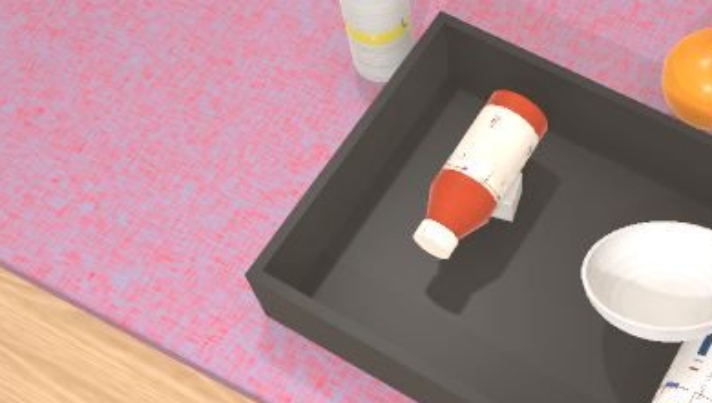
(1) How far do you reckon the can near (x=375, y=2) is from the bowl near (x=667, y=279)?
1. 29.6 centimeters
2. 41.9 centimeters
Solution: 1
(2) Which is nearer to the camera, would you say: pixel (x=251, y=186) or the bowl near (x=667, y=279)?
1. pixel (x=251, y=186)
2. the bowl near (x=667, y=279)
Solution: 2
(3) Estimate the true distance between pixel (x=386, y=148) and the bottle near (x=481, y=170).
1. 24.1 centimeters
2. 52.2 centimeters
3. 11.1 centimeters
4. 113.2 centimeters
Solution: 3
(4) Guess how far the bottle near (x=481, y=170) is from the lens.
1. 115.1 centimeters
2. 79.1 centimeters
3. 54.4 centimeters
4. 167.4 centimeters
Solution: 2
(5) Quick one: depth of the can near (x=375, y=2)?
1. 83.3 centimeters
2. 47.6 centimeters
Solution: 1
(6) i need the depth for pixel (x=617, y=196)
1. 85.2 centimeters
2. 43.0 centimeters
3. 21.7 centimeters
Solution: 1
